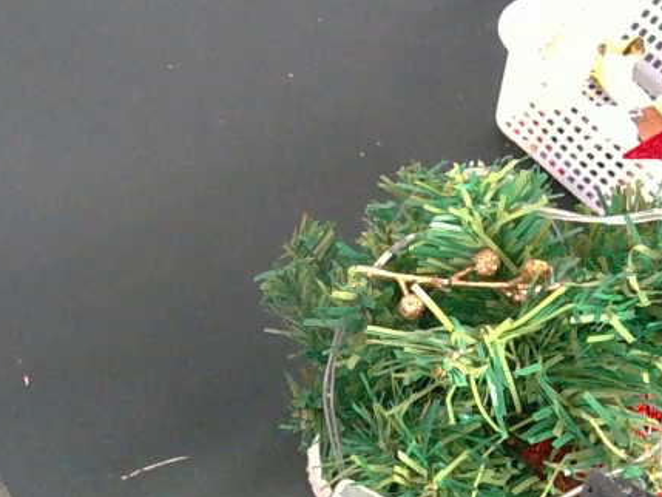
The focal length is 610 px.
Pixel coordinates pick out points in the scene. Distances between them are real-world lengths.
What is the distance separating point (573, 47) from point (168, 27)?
0.369 metres

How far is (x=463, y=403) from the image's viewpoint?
0.160m

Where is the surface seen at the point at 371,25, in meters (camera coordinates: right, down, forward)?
(0.038, -0.216, 0.613)

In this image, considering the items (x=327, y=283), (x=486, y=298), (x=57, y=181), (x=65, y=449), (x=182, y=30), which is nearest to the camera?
(x=486, y=298)

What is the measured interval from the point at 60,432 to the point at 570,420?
1.070 feet

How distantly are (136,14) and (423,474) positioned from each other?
1.701 ft

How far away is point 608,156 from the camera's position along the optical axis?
1.592 ft

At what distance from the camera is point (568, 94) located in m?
0.468

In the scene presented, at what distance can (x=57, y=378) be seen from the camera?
0.383 m

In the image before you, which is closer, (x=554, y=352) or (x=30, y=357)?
(x=554, y=352)

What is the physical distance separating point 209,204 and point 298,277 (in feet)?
0.765

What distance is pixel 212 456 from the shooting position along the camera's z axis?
1.248ft

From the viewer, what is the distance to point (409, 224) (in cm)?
22.9

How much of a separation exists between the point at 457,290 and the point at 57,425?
288 millimetres

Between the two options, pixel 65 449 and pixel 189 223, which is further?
pixel 189 223

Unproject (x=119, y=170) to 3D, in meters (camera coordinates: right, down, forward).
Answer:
(-0.166, -0.061, 0.472)

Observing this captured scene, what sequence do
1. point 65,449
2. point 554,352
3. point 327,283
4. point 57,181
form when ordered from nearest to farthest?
1. point 554,352
2. point 327,283
3. point 65,449
4. point 57,181

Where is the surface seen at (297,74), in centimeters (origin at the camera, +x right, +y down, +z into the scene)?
(-3.1, -15.6, 56.0)

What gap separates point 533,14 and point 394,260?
370mm

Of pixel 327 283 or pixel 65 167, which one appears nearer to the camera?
pixel 327 283

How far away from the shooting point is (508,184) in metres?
0.215

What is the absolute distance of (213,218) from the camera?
468 mm

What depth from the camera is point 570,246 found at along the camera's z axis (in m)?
0.203
